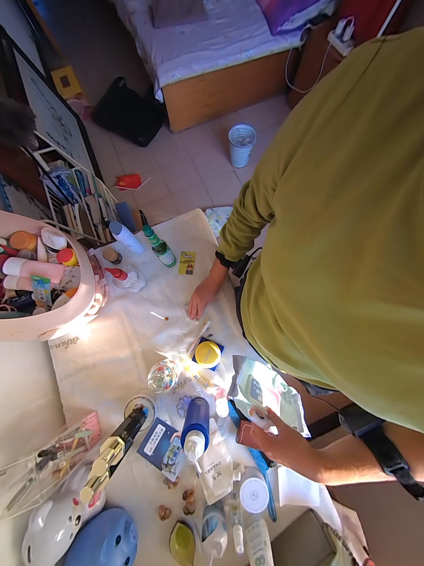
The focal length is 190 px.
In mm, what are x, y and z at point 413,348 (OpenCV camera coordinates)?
(177, 58, 164)

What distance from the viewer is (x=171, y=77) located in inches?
51.03

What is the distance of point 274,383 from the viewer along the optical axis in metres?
0.48

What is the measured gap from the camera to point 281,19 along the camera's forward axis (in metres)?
1.36

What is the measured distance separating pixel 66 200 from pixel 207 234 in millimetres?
717

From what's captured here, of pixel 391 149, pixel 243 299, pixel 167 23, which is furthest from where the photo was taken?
pixel 167 23

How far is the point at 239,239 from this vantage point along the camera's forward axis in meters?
0.47

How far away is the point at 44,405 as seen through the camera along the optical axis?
0.56m

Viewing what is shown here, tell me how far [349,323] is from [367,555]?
2.378 feet

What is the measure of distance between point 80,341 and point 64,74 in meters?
2.50

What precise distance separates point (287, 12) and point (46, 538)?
279.5 cm

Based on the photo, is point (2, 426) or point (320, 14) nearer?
point (2, 426)

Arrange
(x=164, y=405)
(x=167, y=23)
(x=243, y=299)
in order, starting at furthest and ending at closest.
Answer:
(x=167, y=23)
(x=164, y=405)
(x=243, y=299)

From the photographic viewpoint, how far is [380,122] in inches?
5.98

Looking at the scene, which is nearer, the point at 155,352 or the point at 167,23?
the point at 155,352

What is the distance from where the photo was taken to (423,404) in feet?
0.56

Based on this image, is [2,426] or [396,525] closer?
[2,426]

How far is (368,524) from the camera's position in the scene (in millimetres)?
614

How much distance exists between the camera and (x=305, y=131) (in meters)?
0.19

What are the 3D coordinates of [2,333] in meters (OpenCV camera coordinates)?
(-0.428, 0.102, 0.383)

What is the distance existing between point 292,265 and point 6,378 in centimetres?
75.9

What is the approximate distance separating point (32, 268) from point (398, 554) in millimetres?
1308

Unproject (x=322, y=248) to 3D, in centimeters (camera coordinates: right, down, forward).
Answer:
(12.2, -3.8, 20.8)
